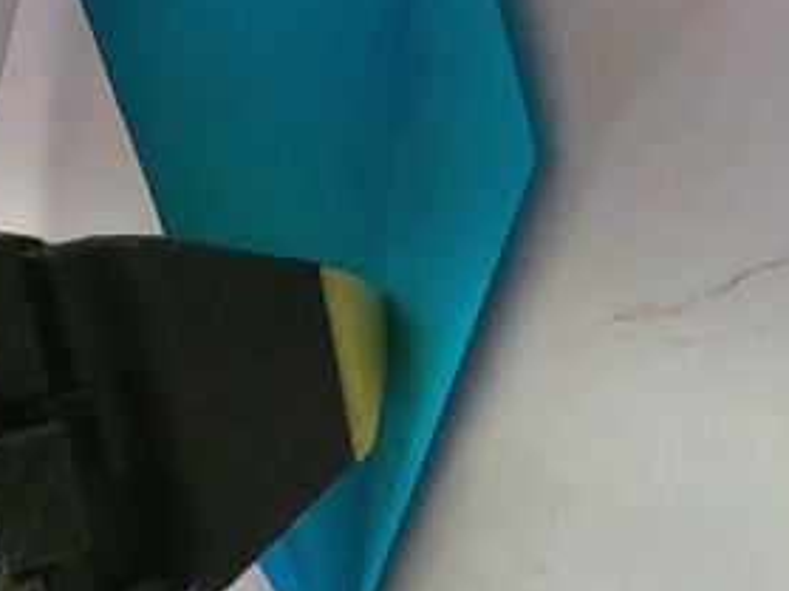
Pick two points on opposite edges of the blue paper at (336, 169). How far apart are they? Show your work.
Physical span ≈ 7.3 cm
Endpoints: (163, 222), (528, 112)
Apparent span = sqrt((528 - 163)^2 + (222 - 112)^2) = 381 px
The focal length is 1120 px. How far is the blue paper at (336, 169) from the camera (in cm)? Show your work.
Depth = focal length * physical span / apparent span = 1120 * 7.3 / 381 = 21.5 cm
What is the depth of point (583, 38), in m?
0.182
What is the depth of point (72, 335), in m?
0.166
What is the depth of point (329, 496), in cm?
23.2
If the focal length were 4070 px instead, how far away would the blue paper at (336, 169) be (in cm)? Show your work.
Depth = focal length * physical span / apparent span = 4070 * 7.3 / 381 = 78.0 cm
